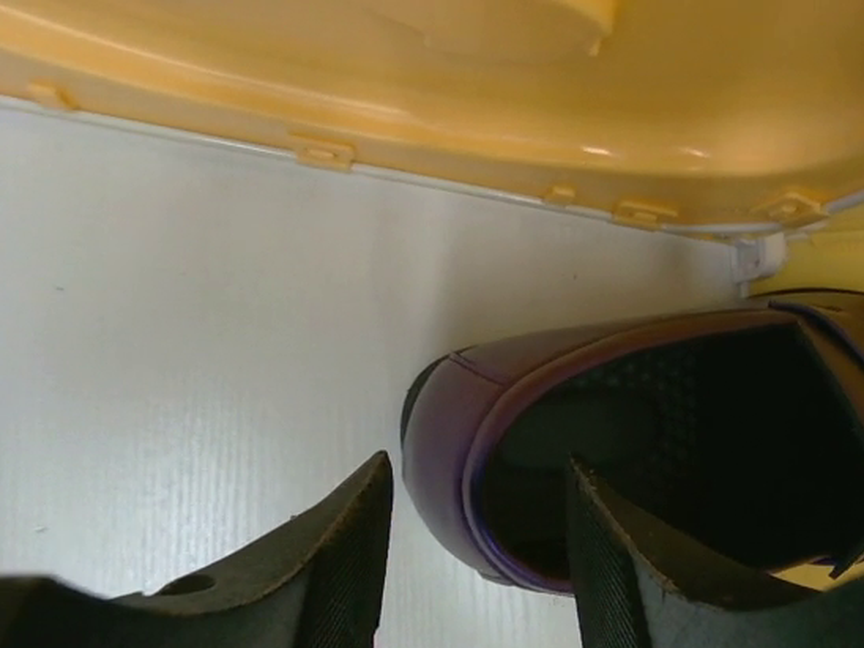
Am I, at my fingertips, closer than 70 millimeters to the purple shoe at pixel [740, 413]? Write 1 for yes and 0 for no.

0

